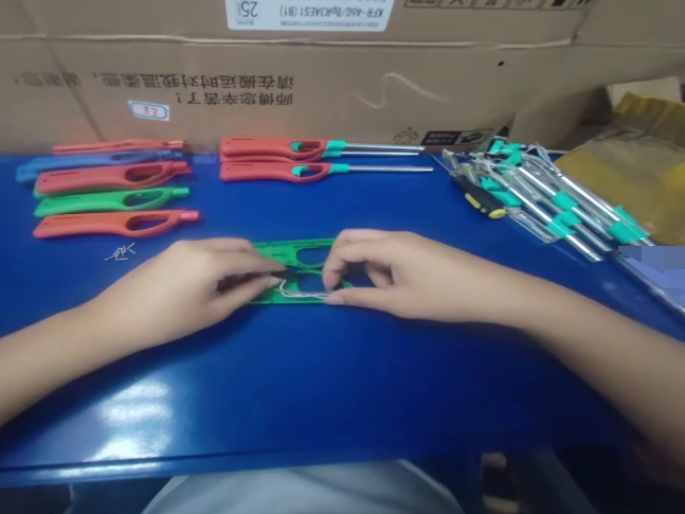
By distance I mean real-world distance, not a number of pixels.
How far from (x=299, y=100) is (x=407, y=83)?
0.118 metres

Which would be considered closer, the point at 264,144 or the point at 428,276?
the point at 428,276

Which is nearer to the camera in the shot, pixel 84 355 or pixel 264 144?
pixel 84 355

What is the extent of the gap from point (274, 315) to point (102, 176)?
262 millimetres

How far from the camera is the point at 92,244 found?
11.14 inches

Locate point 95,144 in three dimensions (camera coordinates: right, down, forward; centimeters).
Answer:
(-29.3, -17.5, 33.8)

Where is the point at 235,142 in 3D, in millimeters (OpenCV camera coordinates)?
(-127, -180, 368)

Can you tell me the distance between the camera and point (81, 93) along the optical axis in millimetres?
287

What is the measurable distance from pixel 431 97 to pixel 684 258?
1.012ft

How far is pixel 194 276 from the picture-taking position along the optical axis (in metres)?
0.204

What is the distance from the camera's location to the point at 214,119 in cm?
35.3

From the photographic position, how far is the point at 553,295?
0.241m

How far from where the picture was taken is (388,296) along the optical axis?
25.2cm

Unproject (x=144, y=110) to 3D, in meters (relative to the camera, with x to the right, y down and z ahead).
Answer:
(-0.220, -0.214, 0.320)

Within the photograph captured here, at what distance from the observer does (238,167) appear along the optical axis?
0.367 metres

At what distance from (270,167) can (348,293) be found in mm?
220

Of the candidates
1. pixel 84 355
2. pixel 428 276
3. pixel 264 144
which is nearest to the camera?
pixel 84 355

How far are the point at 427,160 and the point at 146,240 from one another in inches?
14.77

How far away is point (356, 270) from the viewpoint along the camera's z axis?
0.304m

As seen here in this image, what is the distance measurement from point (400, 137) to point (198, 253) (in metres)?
0.348

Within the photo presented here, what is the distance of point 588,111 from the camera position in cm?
46.7

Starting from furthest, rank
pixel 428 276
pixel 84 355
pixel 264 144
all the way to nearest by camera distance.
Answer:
pixel 264 144
pixel 428 276
pixel 84 355
